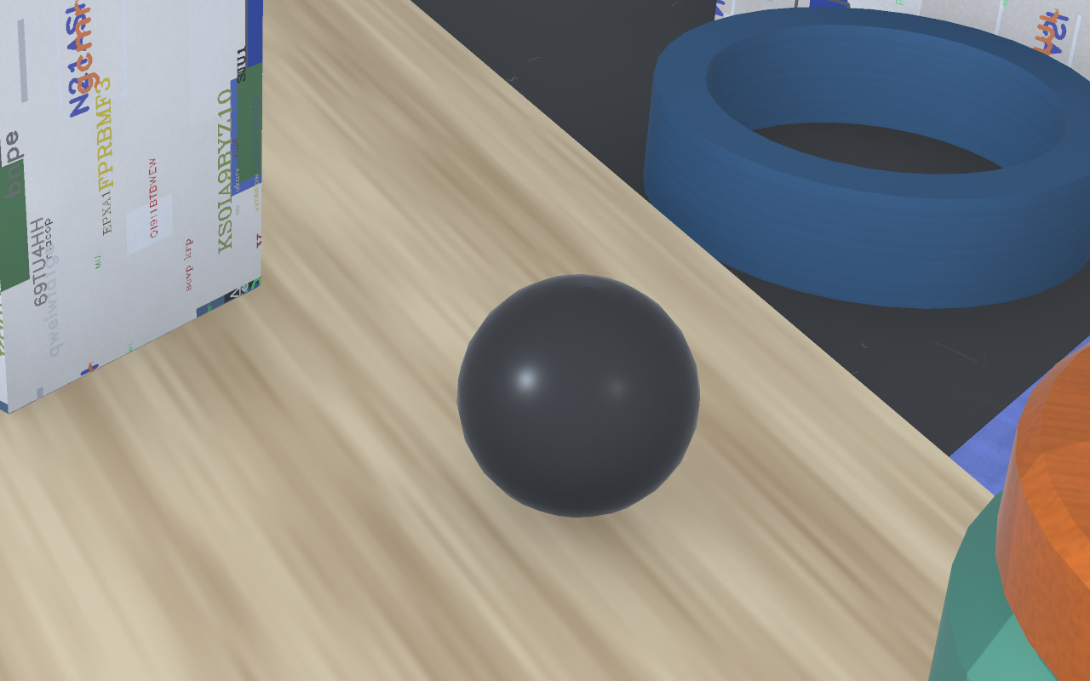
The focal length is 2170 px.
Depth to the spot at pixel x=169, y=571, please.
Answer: The spot at pixel x=169, y=571 sits about 0.317 m away.
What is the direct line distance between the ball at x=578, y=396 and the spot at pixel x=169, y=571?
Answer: Somewhere around 0.065 m.
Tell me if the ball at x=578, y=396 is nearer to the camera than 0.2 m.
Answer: no
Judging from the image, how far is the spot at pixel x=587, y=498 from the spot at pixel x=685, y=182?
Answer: They're about 0.131 m apart.
